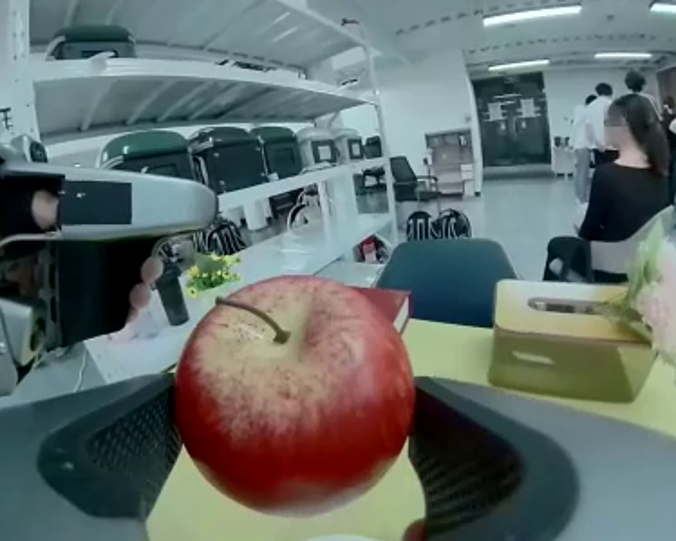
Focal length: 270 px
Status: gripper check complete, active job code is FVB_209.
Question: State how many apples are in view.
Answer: One apple.

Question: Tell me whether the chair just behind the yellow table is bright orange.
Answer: No, the chair just behind the yellow table is dark blue.

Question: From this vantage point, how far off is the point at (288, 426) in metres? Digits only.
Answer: 0.062

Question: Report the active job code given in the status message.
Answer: The active job code is FVB_209.

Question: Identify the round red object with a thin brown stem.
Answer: It is an apple.

